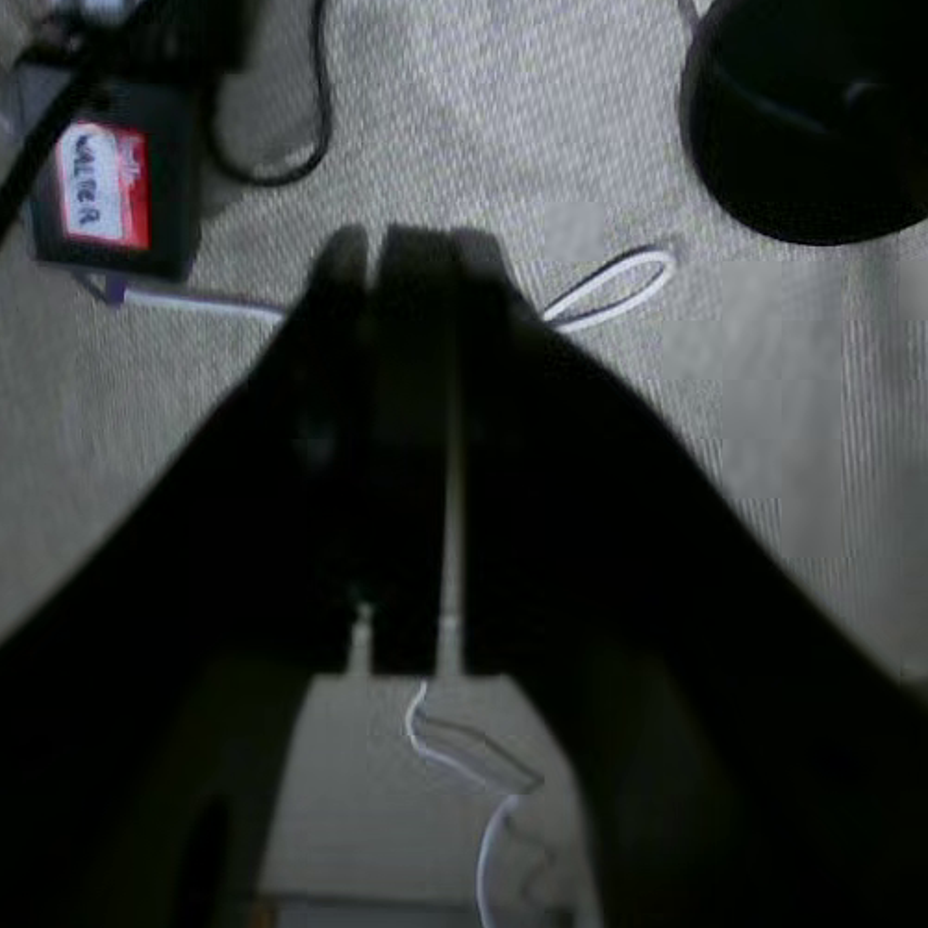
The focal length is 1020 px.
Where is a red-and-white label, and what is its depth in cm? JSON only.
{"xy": [100, 150], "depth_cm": 56.2}
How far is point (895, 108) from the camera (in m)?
0.619
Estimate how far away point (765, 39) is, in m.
0.594
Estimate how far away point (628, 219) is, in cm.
69.3
